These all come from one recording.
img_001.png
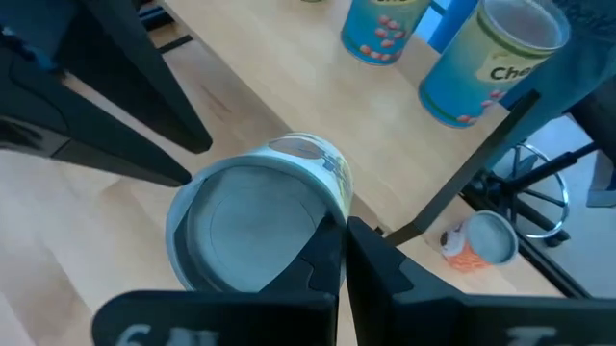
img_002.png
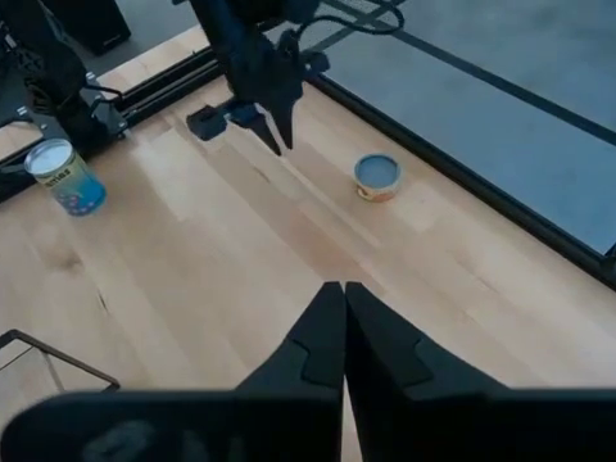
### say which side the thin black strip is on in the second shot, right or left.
Right.

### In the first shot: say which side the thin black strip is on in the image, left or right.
Left.

